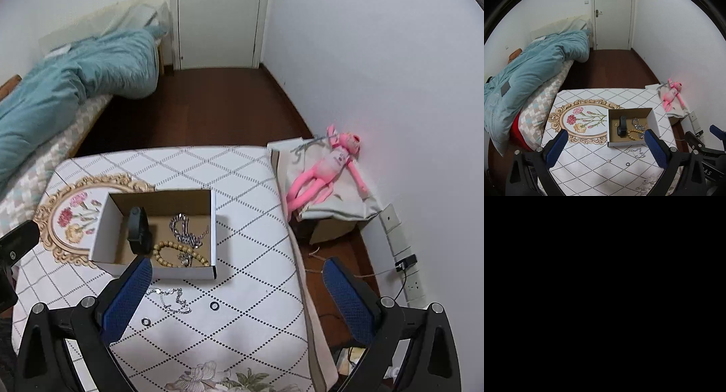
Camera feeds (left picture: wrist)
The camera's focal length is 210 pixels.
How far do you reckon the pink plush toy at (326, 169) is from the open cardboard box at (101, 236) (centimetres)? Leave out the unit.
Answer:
73.9
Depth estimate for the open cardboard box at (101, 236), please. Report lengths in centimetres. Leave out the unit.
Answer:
25.0
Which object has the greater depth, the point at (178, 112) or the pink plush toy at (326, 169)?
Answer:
point at (178, 112)
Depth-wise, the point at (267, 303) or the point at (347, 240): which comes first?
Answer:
point at (267, 303)
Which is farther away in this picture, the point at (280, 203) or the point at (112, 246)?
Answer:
point at (280, 203)
